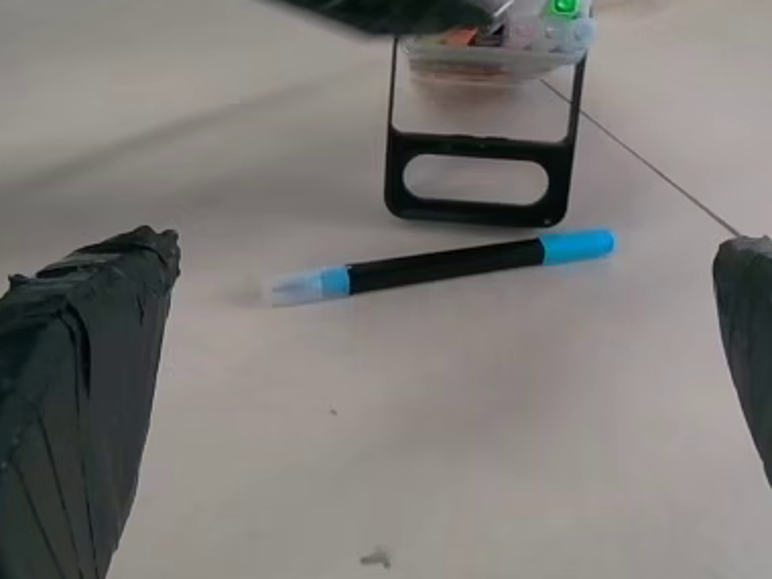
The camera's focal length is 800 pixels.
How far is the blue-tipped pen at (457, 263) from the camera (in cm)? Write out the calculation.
Actual size ≈ 14.3 cm
Endpoints: (270, 292), (615, 239)
Size in the image = √((615 − 270)² + (292 − 239)²) = 349 px
Depth = focal length × actual size ÷ size in the image = 800 × 14.3 ÷ 349 = 32.8 cm
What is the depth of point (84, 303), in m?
0.074
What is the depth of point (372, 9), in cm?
16.0
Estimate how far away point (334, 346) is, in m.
0.293
